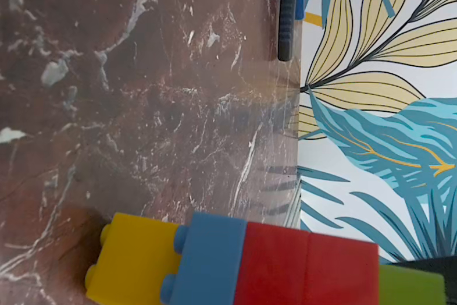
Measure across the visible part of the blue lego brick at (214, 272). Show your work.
Physical size ~ 1.8 cm
Opposite edges: (180, 266), (237, 276)
Size in pixels = sqrt((237 - 180)**2 + (276 - 266)**2) = 58 px
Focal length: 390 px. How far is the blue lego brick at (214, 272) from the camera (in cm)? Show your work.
Depth = focal length * physical size / size in pixels = 390 * 1.8 / 58 = 12.1 cm
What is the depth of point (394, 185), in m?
0.720
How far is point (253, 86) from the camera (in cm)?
38.5
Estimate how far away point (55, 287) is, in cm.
13.9
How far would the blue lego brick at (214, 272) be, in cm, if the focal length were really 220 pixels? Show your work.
Depth = focal length * physical size / size in pixels = 220 * 1.8 / 58 = 6.8 cm
